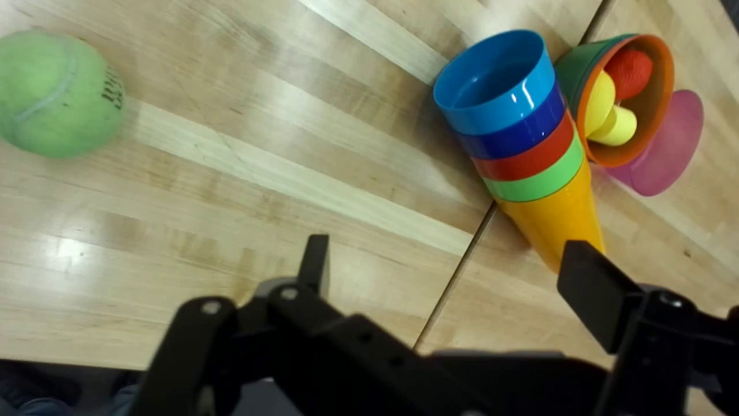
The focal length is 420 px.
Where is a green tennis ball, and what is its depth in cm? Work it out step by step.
Position in the image: (58, 95)
Edge pixels: (63, 34), (63, 157)
Size in pixels = 157 − 34 = 123 px
Real size ≈ 6.1 cm
Distance from the camera = focal length × real size / size in pixels = 420 × 6.1 / 123 = 20.8 cm
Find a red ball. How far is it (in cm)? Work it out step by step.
Position in the image: (629, 74)
Edge pixels: (611, 78), (652, 63)
Size in pixels = √((652 − 611)² + (78 − 63)²) = 44 px
Real size ≈ 4.0 cm
Distance from the camera = focal length × real size / size in pixels = 420 × 4.0 / 44 = 38.2 cm
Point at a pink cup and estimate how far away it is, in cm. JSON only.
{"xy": [664, 145], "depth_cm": 49.5}
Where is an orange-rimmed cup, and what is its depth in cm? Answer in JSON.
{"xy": [664, 75], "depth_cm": 39.9}
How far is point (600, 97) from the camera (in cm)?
37.2
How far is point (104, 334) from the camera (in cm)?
31.5
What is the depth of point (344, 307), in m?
0.41
